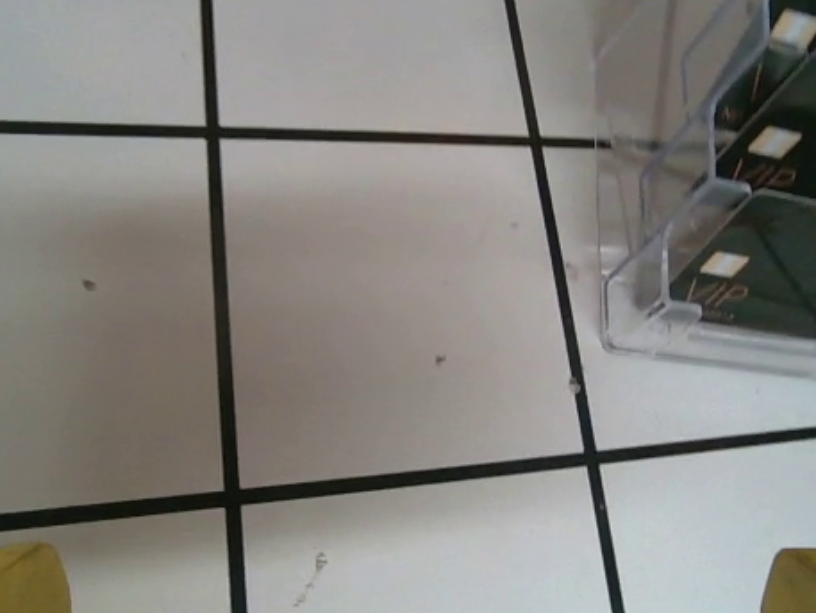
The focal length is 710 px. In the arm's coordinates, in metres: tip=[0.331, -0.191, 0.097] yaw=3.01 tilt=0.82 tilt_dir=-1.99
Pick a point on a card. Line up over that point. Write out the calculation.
Card: at (804, 270)
Going straight down, the gripper lands at: (309, 567)
Error right in the image ≈ 0.131 m
Error up in the image ≈ 0.080 m
Image right, in the arm's axes = (cos(yaw), sin(yaw)) = (cos(3.01), sin(3.01)) = (-0.991, 0.131)
Image up, in the arm's axes = (-sin(yaw), cos(yaw)) = (-0.131, -0.991)
Move = error right × image right + error up × image up = 0.131 × (-0.991, 0.131) + 0.080 × (-0.131, -0.991) = (-0.140, -0.062) m
Goal = tip + move = (0.331, -0.191) + (-0.140, -0.062) = (0.191, -0.253) m
Length of the move = √((-0.140)² + (-0.062)²) = 0.153 m
Lined up already (within 0.02 m)? 0.153 ≥ 0.02, so no
